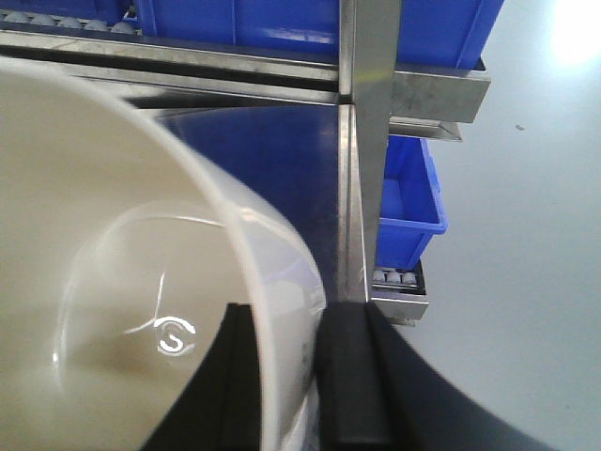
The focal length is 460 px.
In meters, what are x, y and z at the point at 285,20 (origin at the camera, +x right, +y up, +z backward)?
(-0.018, 0.221, -0.542)

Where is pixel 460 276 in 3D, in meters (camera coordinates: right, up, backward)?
(0.443, -0.185, -1.306)

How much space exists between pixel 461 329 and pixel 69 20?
1.06 meters

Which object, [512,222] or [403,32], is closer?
[403,32]

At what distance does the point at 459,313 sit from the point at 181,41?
3.208 feet

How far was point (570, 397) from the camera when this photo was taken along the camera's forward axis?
1064 mm

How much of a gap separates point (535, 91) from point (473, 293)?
45.46 inches

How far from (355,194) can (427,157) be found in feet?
2.53

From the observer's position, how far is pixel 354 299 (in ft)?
1.09

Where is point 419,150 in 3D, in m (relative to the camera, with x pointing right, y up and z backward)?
(0.299, 0.152, -1.188)

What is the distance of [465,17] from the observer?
54.7cm

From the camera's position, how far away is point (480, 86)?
565mm

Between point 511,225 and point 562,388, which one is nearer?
point 562,388

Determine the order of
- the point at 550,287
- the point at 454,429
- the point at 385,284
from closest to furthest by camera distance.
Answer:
the point at 454,429, the point at 385,284, the point at 550,287

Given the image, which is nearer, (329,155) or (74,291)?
(74,291)

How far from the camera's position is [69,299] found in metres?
0.17

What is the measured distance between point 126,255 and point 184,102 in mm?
434

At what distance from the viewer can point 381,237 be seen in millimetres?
1007

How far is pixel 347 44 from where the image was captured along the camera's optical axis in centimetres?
49.5

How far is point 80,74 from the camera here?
0.56 metres

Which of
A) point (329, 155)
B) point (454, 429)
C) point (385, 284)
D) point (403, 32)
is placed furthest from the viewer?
point (385, 284)

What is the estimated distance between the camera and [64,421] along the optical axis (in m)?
0.16

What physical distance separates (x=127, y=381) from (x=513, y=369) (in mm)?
1140
